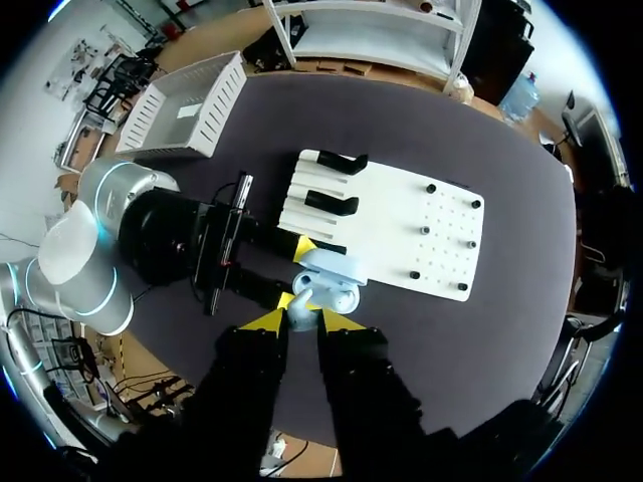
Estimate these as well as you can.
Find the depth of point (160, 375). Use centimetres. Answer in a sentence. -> From where the picture was taken, point (160, 375) is about 82.2 cm away.
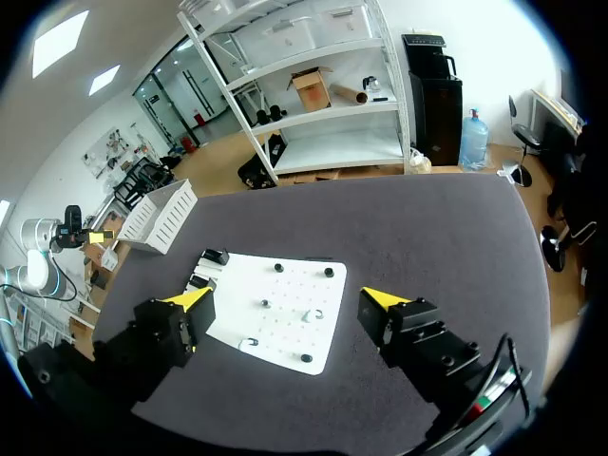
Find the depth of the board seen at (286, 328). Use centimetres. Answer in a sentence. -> From where the picture was taken, the board seen at (286, 328) is about 24.3 cm away.
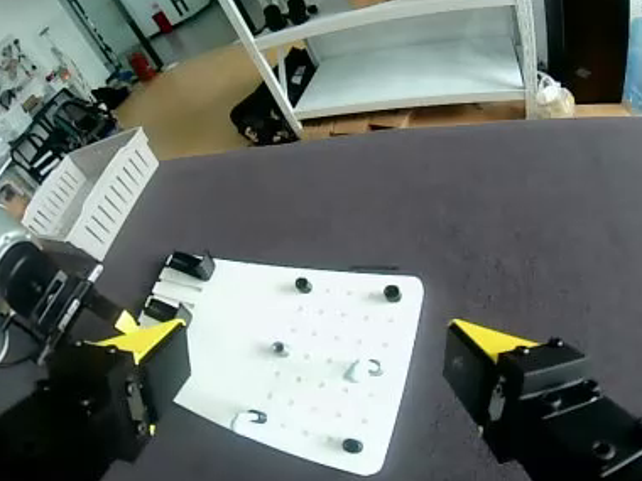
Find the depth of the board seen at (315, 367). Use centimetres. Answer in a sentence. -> From where the picture was taken, the board seen at (315, 367) is about 27.0 cm away.
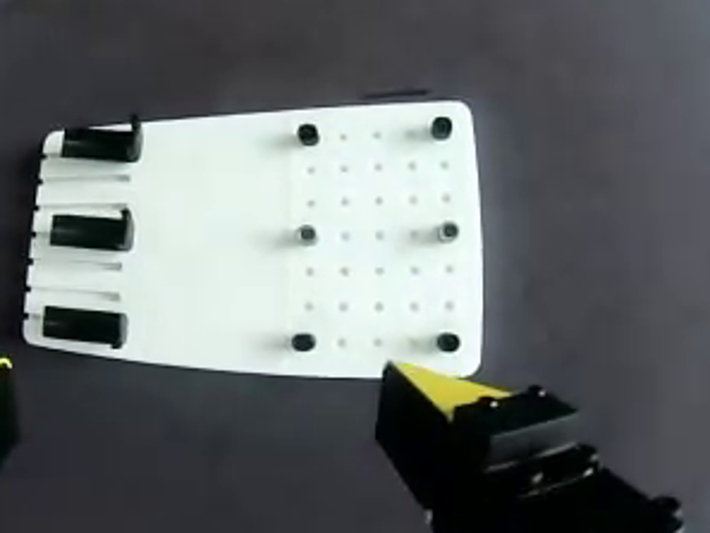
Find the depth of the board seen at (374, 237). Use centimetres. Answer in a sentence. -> From where the picture was taken, the board seen at (374, 237) is about 29.0 cm away.
